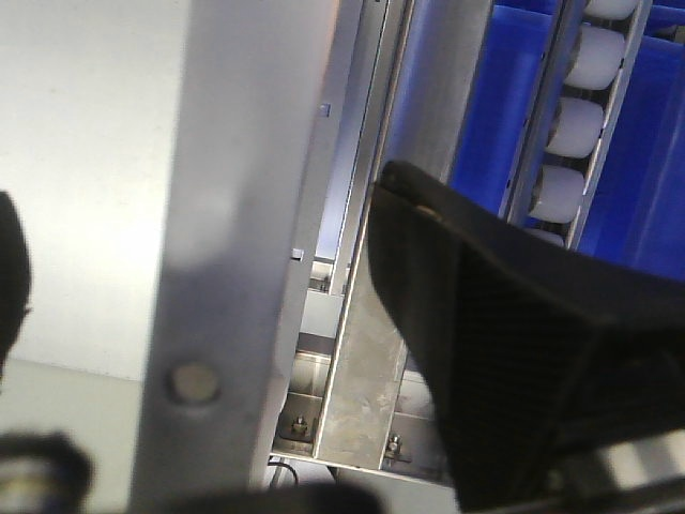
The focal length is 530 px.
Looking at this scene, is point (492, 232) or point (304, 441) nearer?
point (492, 232)

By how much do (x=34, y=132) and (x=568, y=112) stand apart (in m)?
0.271

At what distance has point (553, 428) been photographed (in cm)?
6.4

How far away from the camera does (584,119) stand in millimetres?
269

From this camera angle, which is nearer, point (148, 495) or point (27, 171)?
point (148, 495)

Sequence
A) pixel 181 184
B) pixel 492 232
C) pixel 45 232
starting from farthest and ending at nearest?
1. pixel 45 232
2. pixel 492 232
3. pixel 181 184

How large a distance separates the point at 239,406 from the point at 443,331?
40mm

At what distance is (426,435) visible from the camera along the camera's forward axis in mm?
300

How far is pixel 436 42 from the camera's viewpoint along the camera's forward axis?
0.237 metres

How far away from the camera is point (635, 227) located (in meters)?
0.258

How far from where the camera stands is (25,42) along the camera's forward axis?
269mm

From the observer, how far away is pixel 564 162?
275 mm

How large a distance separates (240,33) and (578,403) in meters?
0.056

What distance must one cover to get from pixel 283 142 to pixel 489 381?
0.046 meters

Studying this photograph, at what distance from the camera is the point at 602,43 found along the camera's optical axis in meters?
0.258

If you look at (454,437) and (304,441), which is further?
(304,441)

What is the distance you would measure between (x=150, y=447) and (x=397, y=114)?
20.2cm

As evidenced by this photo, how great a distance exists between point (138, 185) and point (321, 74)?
242 mm

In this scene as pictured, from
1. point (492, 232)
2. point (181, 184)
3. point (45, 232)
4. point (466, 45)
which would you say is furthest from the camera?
point (45, 232)

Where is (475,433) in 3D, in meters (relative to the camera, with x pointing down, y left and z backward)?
(0.031, -0.022, -0.085)

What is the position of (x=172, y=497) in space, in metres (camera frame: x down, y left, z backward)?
(0.033, 0.022, -0.069)

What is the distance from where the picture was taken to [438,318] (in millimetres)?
93

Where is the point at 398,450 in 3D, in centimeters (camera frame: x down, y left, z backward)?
(11.7, -3.2, -29.6)
